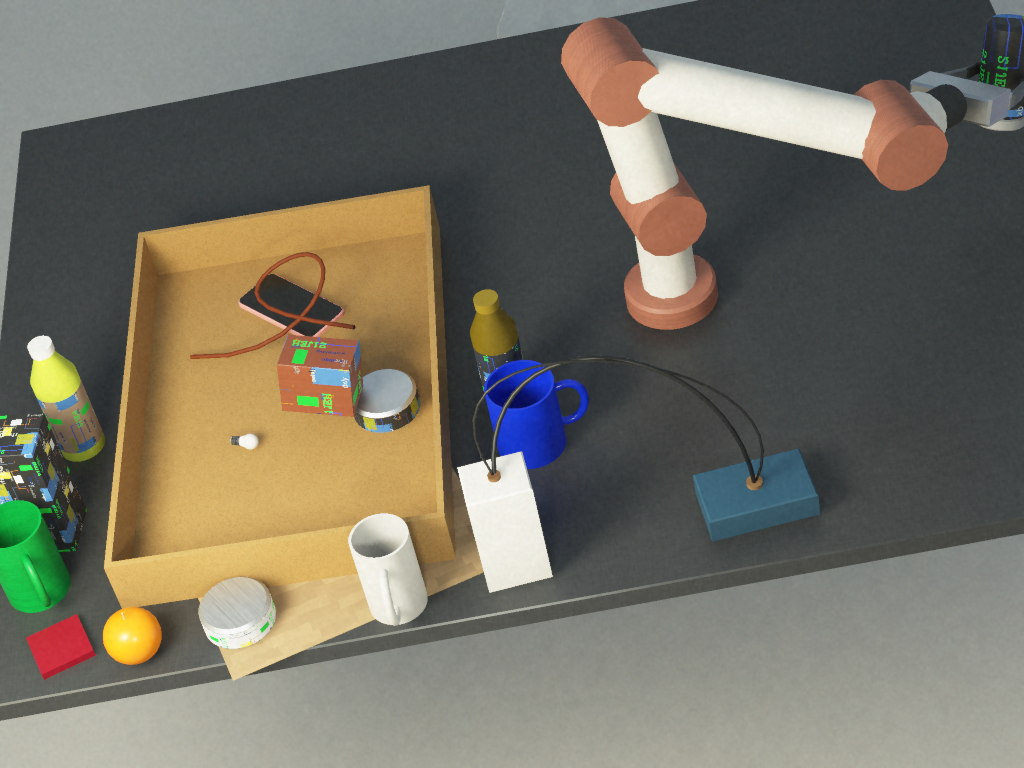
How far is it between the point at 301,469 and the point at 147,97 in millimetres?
2444

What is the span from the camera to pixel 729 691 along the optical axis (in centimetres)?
353.4

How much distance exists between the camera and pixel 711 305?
2.781 m

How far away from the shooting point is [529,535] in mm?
2464

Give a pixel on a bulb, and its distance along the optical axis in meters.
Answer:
(245, 441), 2.731 meters

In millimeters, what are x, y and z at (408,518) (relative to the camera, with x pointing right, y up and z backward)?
(-118, -154, -2519)

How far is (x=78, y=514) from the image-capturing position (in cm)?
268.9

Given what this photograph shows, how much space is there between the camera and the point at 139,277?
2.904 metres

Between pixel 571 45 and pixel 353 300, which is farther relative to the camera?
pixel 353 300

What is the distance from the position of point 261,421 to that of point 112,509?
25.3 cm

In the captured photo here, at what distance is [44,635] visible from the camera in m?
2.571

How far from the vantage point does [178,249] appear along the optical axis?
2985 millimetres

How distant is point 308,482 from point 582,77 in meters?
0.599

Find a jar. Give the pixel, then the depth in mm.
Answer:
[1004,63], 2724 mm

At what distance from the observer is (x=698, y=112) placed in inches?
99.33

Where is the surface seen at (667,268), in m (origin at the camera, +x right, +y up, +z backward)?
(0.193, 0.144, -2.734)

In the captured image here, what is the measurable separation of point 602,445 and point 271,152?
803 millimetres

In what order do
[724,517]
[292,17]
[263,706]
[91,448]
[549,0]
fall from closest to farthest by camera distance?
[724,517]
[91,448]
[263,706]
[549,0]
[292,17]

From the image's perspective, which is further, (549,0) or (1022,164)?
(549,0)
